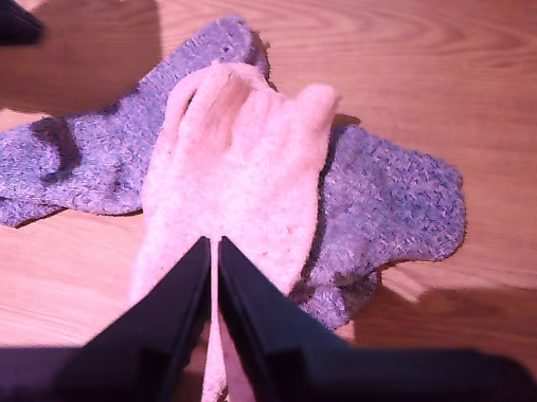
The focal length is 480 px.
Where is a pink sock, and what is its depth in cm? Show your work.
Position in the image: (236, 160)
Opposite edges: (144, 211), (308, 255)
Size in the image = √((308 - 144)² + (255 - 211)²) = 170 px
Real size ≈ 9.8 cm
Depth = focal length × real size / size in the image = 480 × 9.8 / 170 = 27.7 cm
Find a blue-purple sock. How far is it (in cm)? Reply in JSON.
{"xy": [73, 160], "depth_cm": 34.4}
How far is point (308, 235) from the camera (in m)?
0.246
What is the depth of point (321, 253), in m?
0.262
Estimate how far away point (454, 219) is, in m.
0.279
